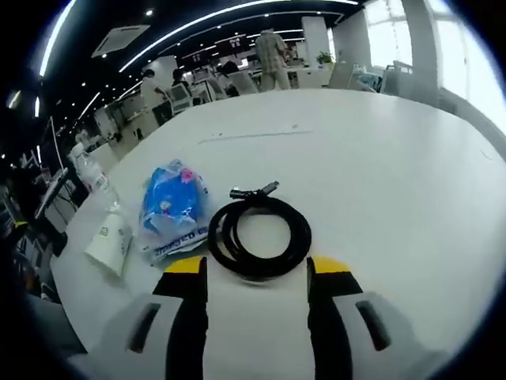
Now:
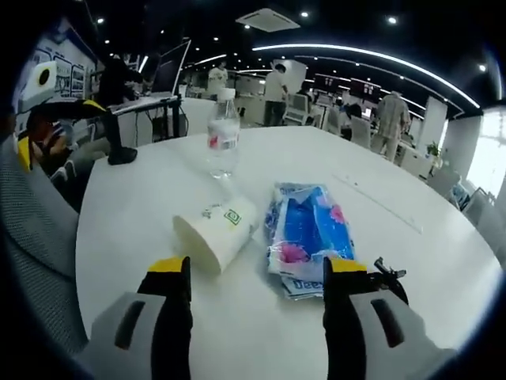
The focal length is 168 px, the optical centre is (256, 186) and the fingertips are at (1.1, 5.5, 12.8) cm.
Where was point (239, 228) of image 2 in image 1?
[111, 236]
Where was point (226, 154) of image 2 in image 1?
[104, 189]
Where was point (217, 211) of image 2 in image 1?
[96, 233]
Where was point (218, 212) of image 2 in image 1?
[96, 233]
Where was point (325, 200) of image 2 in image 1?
[171, 172]
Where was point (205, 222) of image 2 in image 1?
[91, 245]
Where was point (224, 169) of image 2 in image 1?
[113, 200]
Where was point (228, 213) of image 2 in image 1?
[101, 230]
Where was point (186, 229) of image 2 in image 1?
[90, 257]
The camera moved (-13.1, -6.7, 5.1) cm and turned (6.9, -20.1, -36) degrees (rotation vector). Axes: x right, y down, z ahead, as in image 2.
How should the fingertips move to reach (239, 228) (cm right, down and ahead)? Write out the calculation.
Same point in image 1: (111, 236)
Lens distortion: too large to triangulate
Estimated depth ~ 16.8 cm
Right of the camera = (x - centre x) * depth / focal length = (239 - 256) * 16.8 / 168 = -1.7 cm
Down from the camera = (y - centre y) * depth / focal length = (228 - 186) * 16.8 / 168 = 4.2 cm
From the fingertips = (right, down, depth) - fingertips = (-1.7, 4.2, 16.8) - (1.1, 5.5, 12.8) = (-2.8, -1.3, 4.0) cm
Would closing now pinch that exact spot? no
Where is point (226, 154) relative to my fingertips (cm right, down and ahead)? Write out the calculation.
Same point in image 1: (104, 189)
Lens distortion: too large to triangulate
Estimated depth ~ 30.4 cm
Right of the camera ~ -5.6 cm
Down from the camera ~ -6.0 cm
From the fingertips = (right, down, depth) - fingertips = (-5.6, -6.0, 30.4) - (1.1, 5.5, 12.8) = (-6.7, -11.5, 17.6) cm
Would closing now pinch that exact spot? no
